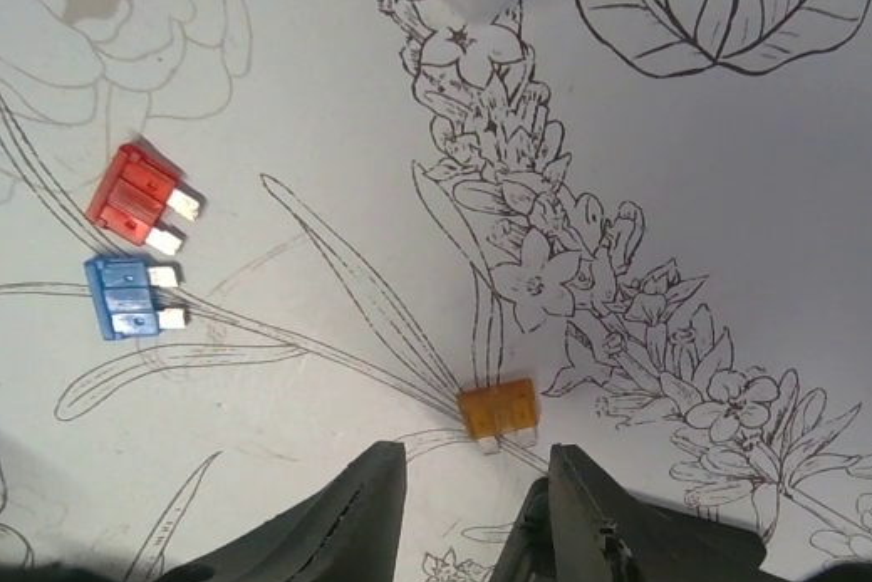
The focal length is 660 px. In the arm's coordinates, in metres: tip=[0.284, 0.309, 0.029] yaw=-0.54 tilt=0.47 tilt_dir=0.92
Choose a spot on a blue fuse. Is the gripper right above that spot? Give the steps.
Blue fuse: pixel (121, 280)
Spot straight below the gripper: (460, 419)
Error right in the image ≈ -0.075 m
Error up in the image ≈ 0.038 m
Image right, in the arm's axes = (cos(yaw), sin(yaw)) = (cos(-0.54), sin(-0.54)) = (0.858, -0.514)
Image up, in the arm's axes = (-sin(yaw), cos(yaw)) = (0.514, 0.858)
Move = error right · image right + error up · image up = -0.075 · (0.858, -0.514) + 0.038 · (0.514, 0.858) = (-0.045, 0.071) m
New position = tip + move = (0.284, 0.309) + (-0.045, 0.071) = (0.239, 0.380) m
Distance to move = √((-0.045)² + 0.071²) = 0.084 m
Lined up (within 0.02 m)? 0.084 ≥ 0.02, so no
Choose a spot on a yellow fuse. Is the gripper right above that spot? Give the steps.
Yellow fuse: pixel (498, 411)
Spot straight below the gripper: (460, 419)
Error right in the image ≈ 0.010 m
Error up in the image ≈ 0.003 m
Image right, in the arm's axes = (cos(yaw), sin(yaw)) = (cos(-0.54), sin(-0.54)) = (0.858, -0.514)
Image up, in the arm's axes = (-sin(yaw), cos(yaw)) = (0.514, 0.858)
Move = error right · image right + error up · image up = 0.010 · (0.858, -0.514) + 0.003 · (0.514, 0.858) = (0.010, -0.003) m
New position = tip + move = (0.284, 0.309) + (0.010, -0.003) = (0.294, 0.306) m
Distance to move = √(0.010² + (-0.003)²) = 0.010 m
Lined up (within 0.02 m)? 0.010 < 0.02, so yes
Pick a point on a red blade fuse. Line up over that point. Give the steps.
Red blade fuse: pixel (140, 185)
Spot straight below the gripper: (460, 419)
Error right in the image ≈ -0.066 m
Error up in the image ≈ 0.058 m
Image right, in the arm's axes = (cos(yaw), sin(yaw)) = (cos(-0.54), sin(-0.54)) = (0.858, -0.514)
Image up, in the arm's axes = (-sin(yaw), cos(yaw)) = (0.514, 0.858)
Move = error right · image right + error up · image up = -0.066 · (0.858, -0.514) + 0.058 · (0.514, 0.858) = (-0.027, 0.084) m
New position = tip + move = (0.284, 0.309) + (-0.027, 0.084) = (0.257, 0.393) m
Distance to move = √((-0.027)² + 0.084²) = 0.088 m
Lined up already (within 0.02 m)? 0.088 ≥ 0.02, so no
